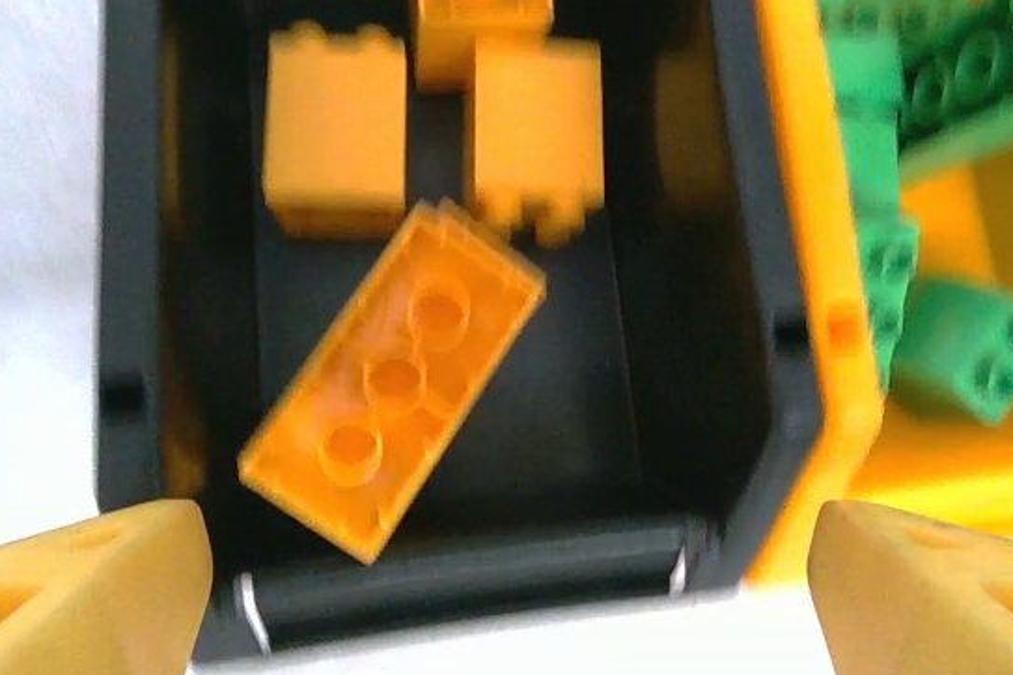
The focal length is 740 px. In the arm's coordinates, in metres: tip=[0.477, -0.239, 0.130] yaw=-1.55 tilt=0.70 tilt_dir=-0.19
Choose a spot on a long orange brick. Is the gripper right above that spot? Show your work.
Long orange brick: at (394, 377)
Spot straight below the gripper: (440, 492)
Gap right in the image ≈ -0.013 m
Gap up in the image ≈ 0.025 m
Image right, in the arm's axes = (cos(yaw), sin(yaw)) = (cos(-1.55), sin(-1.55)) = (0.021, -1.000)
Image up, in the arm's axes = (-sin(yaw), cos(yaw)) = (1.000, 0.021)
Move = gap right × image right + gap up × image up = -0.013 × (0.021, -1.000) + 0.025 × (1.000, 0.021) = (0.025, 0.014) m
Goal = tip + move = (0.477, -0.239) + (0.025, 0.014) = (0.502, -0.225) m
Length of the move = √(0.025² + 0.014²) = 0.029 m
Lined up (within 0.02 m)? 0.029 ≥ 0.02, so no
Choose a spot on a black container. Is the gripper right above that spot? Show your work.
Black container: at (739, 191)
Spot straight below the gripper: (440, 492)
Gap right in the image ≈ 0.048 m
Gap up in the image ≈ 0.057 m
Image right, in the arm's axes = (cos(yaw), sin(yaw)) = (cos(-1.55), sin(-1.55)) = (0.021, -1.000)
Image up, in the arm's axes = (-sin(yaw), cos(yaw)) = (1.000, 0.021)
Move = gap right × image right + gap up × image up = 0.048 × (0.021, -1.000) + 0.057 × (1.000, 0.021) = (0.058, -0.047) m
Goal = tip + move = (0.477, -0.239) + (0.058, -0.047) = (0.535, -0.286) m
Length of the move = √(0.058² + (-0.047)²) = 0.075 m
Lined up (within 0.02 m)? 0.075 ≥ 0.02, so no
